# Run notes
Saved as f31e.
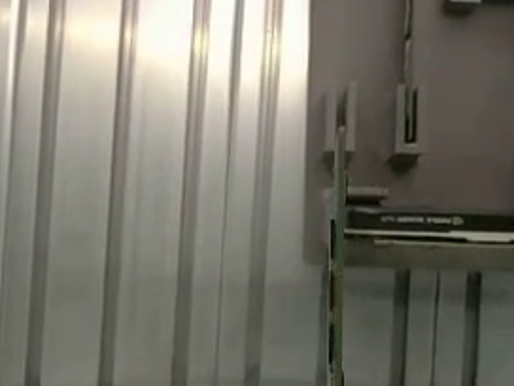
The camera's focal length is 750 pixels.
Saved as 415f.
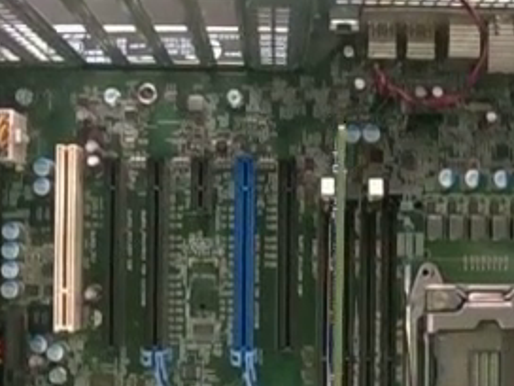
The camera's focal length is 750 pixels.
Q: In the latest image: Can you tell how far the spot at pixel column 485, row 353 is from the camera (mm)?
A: ~347 mm.
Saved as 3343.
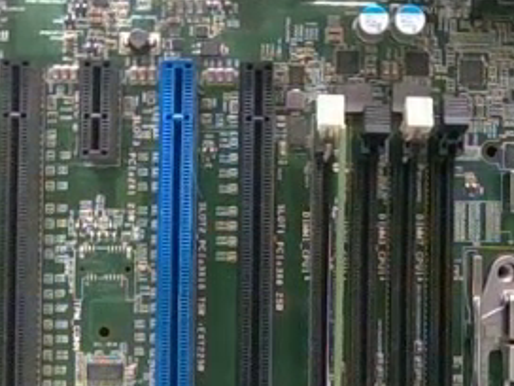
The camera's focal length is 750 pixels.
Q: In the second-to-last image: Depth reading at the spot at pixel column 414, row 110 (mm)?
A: ~360 mm.
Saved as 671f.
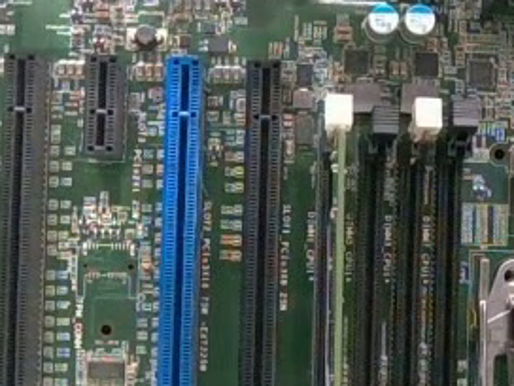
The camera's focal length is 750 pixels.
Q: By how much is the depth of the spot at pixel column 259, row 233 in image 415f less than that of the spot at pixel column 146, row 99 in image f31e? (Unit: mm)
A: 58 mm.
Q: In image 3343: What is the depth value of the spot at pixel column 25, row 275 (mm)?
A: ~197 mm.
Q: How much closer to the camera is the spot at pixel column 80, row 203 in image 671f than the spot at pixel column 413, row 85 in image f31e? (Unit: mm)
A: 186 mm.
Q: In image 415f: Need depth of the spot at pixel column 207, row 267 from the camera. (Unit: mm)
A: ~357 mm.
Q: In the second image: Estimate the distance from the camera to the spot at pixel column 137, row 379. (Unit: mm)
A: ~353 mm.
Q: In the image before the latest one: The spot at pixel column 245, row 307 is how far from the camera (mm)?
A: ~195 mm.
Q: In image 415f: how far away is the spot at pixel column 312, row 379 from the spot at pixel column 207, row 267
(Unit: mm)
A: ~74 mm.
